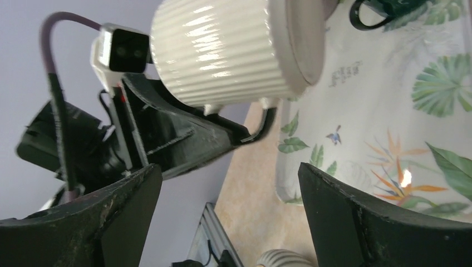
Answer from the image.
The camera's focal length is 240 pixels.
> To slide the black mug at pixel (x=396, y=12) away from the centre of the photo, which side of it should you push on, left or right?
Left
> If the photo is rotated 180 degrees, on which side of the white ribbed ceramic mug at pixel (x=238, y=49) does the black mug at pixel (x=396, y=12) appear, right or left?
Left
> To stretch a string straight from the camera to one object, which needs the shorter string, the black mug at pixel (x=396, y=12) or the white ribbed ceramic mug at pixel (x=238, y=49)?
The white ribbed ceramic mug
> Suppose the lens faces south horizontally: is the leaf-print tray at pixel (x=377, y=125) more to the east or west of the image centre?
West
